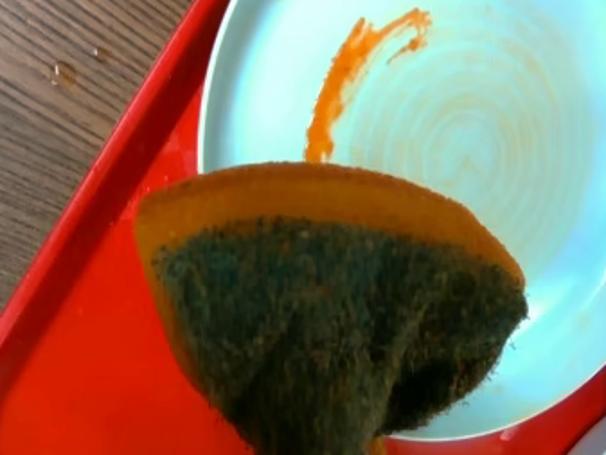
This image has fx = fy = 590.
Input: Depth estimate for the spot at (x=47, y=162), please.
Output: 15.9 centimeters
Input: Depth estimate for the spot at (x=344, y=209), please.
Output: 8.2 centimeters
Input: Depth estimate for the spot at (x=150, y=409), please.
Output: 17.6 centimeters
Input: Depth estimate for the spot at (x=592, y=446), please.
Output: 23.5 centimeters
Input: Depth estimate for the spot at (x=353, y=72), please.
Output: 17.8 centimeters
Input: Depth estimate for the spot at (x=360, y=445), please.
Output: 7.5 centimeters
